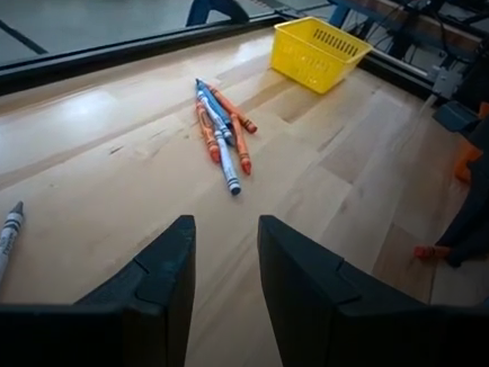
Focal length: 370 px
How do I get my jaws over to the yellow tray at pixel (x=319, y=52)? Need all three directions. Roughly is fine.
0.15 m right, then 0.04 m up, then 0.40 m forward
